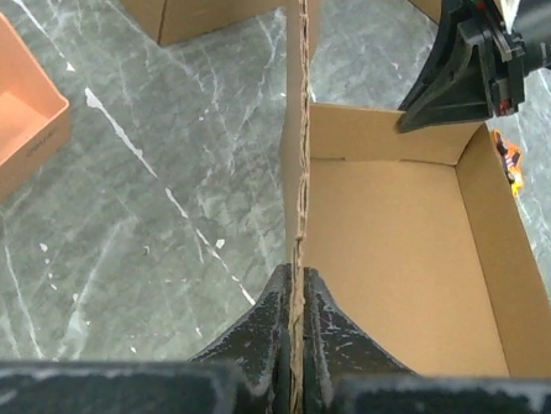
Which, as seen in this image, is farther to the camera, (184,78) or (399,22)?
(399,22)

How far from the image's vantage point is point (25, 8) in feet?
1.436

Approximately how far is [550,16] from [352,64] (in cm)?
24.2

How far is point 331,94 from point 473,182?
6.85 inches

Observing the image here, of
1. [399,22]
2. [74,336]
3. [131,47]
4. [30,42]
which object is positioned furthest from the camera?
[399,22]

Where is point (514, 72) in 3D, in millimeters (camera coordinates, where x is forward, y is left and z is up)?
(343, -174, 98)

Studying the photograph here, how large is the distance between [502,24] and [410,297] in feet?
0.720

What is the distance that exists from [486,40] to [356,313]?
22.5 centimetres

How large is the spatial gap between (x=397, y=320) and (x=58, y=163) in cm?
29.6

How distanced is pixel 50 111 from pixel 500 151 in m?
0.453

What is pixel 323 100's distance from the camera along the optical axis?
508 millimetres

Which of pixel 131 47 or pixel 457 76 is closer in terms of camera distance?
pixel 457 76

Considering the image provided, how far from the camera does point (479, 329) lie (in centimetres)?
38.7

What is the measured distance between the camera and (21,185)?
0.368 metres

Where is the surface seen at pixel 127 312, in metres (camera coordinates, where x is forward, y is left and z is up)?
(0.353, 0.106, -0.076)

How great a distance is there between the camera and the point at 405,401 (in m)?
0.034

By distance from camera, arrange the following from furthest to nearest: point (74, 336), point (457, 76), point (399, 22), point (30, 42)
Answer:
point (399, 22) → point (30, 42) → point (457, 76) → point (74, 336)

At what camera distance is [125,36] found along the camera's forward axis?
45.9 cm

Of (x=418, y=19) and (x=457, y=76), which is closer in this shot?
(x=457, y=76)

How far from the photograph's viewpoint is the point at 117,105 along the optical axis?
425 millimetres

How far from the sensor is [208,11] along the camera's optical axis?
18.38 inches

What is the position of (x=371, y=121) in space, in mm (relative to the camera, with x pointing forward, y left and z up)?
(428, -86, 76)

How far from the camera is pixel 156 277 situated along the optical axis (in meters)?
0.370
